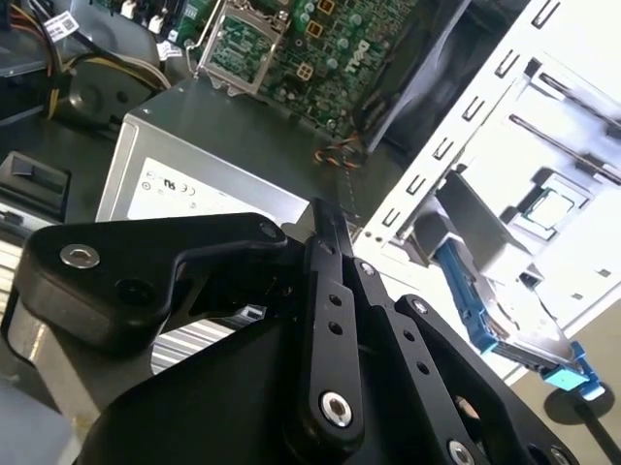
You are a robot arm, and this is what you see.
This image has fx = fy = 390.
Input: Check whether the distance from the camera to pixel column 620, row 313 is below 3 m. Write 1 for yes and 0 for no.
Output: 1
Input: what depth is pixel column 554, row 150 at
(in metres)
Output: 0.354 m
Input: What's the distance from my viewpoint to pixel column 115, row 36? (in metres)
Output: 0.313 m
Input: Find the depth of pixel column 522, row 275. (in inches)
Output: 15.5 in
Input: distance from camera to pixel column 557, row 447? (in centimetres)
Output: 7.9 cm
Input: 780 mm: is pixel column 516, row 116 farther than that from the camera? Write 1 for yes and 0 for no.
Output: 0
